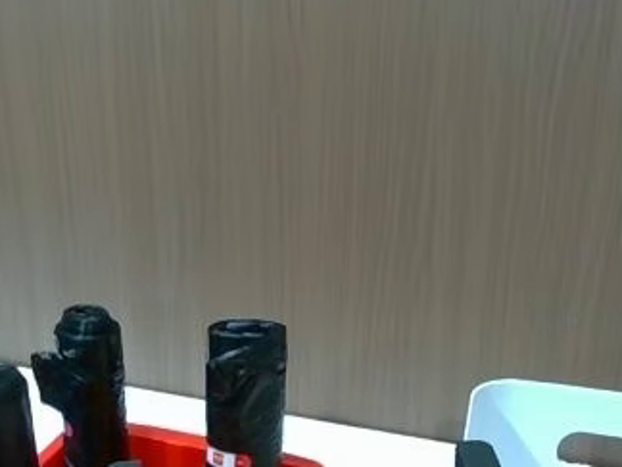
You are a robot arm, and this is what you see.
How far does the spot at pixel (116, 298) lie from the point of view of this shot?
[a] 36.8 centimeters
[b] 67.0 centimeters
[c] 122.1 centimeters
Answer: b
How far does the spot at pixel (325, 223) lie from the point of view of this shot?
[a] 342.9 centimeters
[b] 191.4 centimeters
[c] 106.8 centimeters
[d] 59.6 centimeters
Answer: d
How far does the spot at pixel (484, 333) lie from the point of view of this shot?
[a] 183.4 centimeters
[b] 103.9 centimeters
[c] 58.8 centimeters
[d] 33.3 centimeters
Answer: c
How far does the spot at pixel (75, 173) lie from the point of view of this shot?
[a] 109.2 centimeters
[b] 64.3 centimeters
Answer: b
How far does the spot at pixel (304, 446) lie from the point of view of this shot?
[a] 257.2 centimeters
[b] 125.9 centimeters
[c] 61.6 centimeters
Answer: c
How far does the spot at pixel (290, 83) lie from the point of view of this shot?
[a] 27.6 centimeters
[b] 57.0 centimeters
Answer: b
